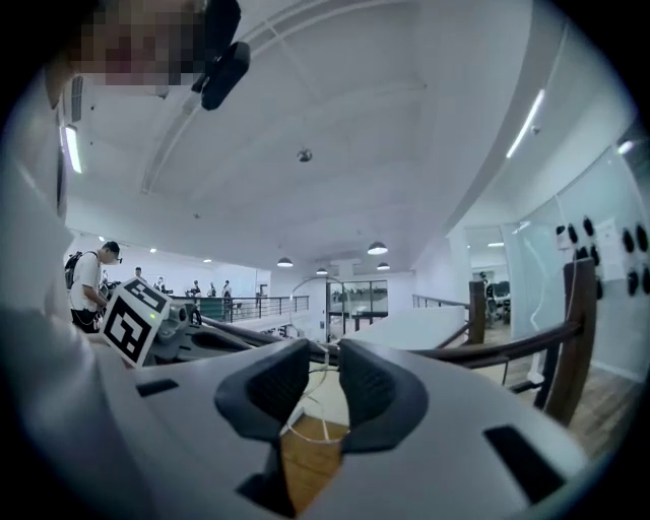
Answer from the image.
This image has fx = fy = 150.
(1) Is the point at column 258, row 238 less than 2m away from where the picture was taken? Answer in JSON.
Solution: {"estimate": false}
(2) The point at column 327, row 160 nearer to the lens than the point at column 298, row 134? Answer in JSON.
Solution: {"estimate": false}
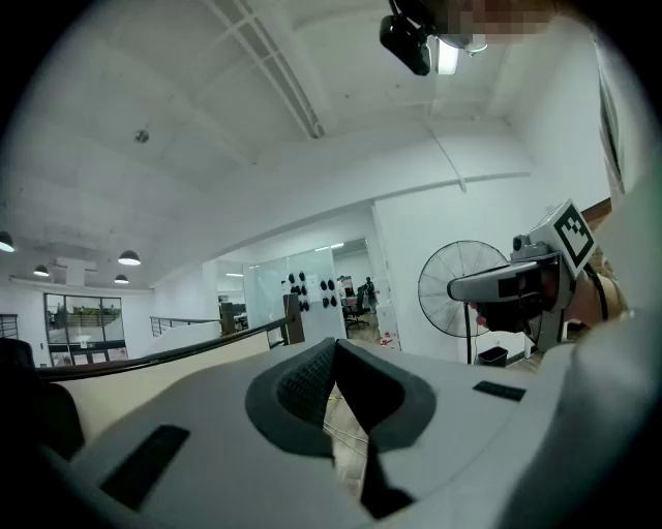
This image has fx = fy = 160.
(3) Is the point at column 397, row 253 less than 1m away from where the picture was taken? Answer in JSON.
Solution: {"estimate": false}
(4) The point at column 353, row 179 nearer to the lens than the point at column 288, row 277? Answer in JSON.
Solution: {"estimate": true}
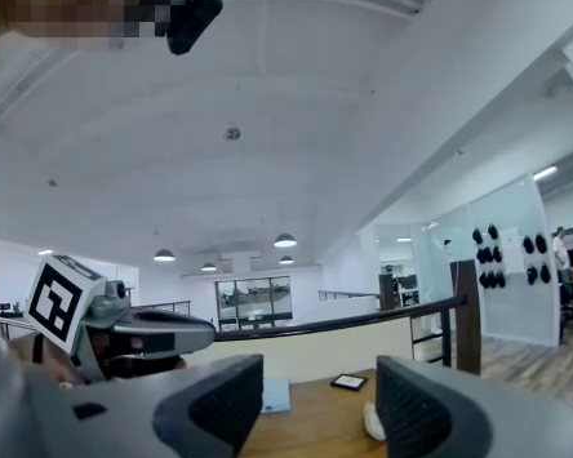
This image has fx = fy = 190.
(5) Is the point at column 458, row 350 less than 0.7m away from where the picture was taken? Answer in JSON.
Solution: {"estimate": false}
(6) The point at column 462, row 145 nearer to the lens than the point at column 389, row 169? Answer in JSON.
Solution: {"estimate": true}
